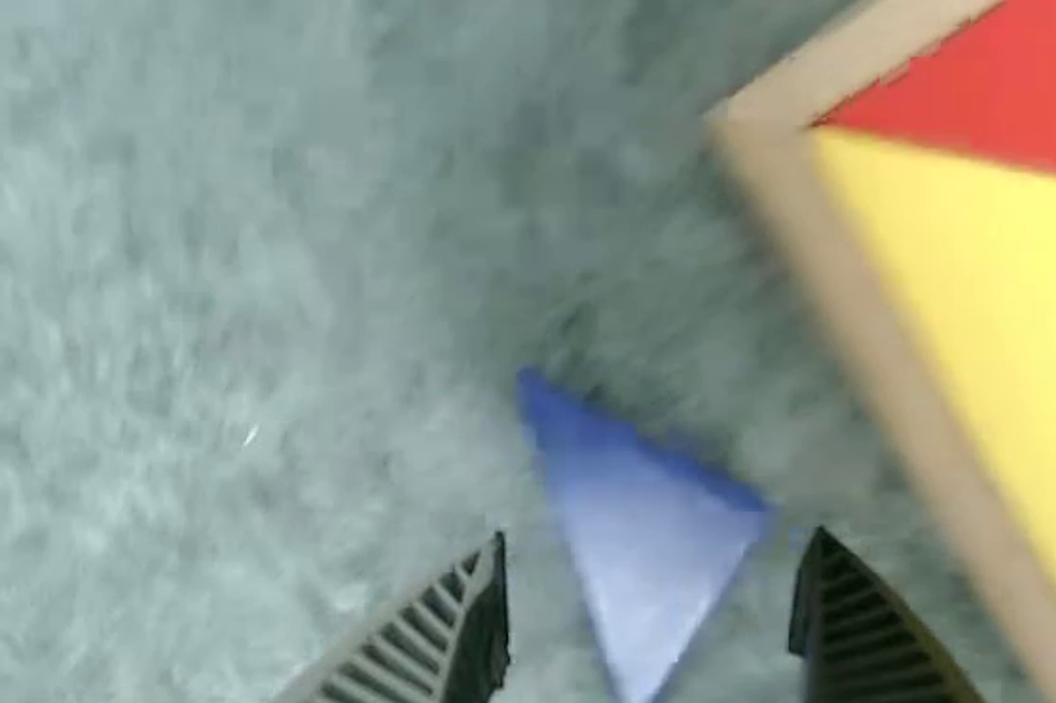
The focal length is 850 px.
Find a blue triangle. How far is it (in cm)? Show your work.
Location: (658, 527)
Opposite edges: (572, 549), (750, 489)
Size in the image = sqrt((750 - 572)^2 + (549 - 489)^2) = 188 px
Actual size ≈ 3.2 cm
Depth = focal length * actual size / size in the image = 850 * 3.2 / 188 = 14.5 cm
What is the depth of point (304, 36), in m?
0.132
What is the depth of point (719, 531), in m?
0.145
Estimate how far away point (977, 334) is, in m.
0.130
